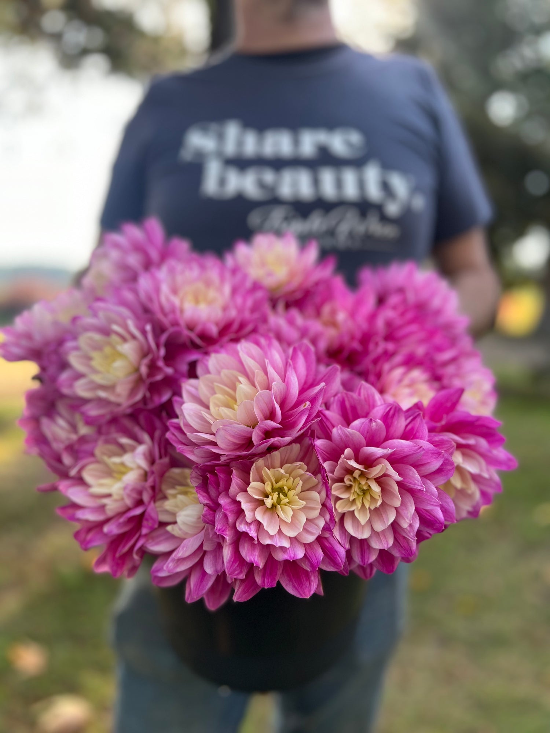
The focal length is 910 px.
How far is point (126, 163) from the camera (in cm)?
121.5
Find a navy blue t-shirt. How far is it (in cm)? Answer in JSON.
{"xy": [300, 157], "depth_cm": 116.0}
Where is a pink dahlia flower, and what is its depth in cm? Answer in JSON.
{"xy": [382, 478], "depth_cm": 77.6}
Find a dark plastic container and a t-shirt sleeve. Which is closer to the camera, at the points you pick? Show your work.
Dark plastic container: pixel (265, 633), depth ≈ 87.7 cm
T-shirt sleeve: pixel (455, 172), depth ≈ 123.6 cm
Comparison: 87.7 < 123.6
Answer: dark plastic container
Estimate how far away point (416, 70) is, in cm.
123.9
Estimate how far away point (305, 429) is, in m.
0.77
